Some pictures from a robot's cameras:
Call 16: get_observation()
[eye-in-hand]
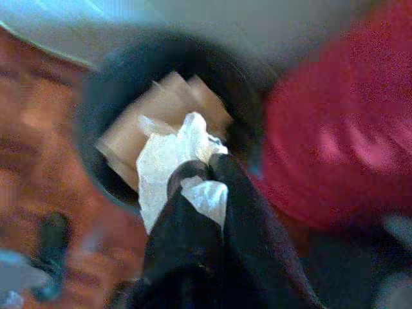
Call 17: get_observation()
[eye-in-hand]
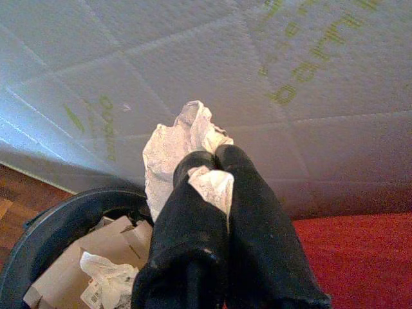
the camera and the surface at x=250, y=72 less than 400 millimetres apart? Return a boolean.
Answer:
True
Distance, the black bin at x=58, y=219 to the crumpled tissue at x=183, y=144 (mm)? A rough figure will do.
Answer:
434 millimetres
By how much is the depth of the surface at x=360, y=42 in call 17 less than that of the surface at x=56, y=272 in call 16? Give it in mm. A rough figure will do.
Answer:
461 millimetres
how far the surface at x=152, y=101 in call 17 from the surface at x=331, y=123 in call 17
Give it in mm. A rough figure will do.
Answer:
161 millimetres
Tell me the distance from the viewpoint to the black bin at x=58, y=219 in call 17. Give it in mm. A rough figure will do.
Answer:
459 millimetres
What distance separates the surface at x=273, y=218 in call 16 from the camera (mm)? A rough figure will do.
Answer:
63 millimetres
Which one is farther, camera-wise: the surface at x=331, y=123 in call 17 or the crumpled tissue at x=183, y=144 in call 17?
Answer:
The surface at x=331, y=123 in call 17
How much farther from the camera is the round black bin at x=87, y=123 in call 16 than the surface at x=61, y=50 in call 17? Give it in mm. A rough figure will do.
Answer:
204 millimetres
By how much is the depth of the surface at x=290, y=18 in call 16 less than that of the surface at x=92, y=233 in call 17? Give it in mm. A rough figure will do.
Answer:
185 millimetres
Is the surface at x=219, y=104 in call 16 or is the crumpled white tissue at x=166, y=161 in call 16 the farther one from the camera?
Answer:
The surface at x=219, y=104 in call 16
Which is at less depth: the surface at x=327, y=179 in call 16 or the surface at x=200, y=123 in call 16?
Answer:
The surface at x=200, y=123 in call 16
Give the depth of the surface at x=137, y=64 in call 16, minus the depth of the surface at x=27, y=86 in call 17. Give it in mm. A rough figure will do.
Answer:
166 millimetres
